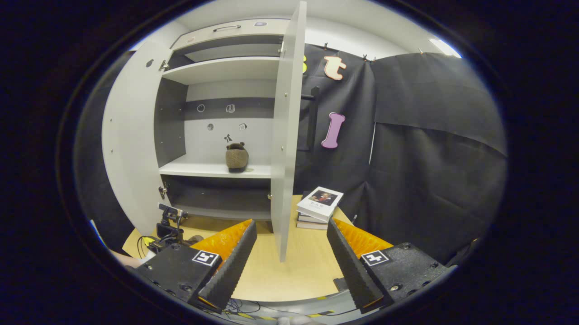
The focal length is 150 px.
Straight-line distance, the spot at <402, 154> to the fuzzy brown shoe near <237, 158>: 985 mm.
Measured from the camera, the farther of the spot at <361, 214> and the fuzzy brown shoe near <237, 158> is the spot at <361, 214>.
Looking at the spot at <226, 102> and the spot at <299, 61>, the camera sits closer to the spot at <299, 61>.
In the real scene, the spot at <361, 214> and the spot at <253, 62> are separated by 1450 mm, point to point.
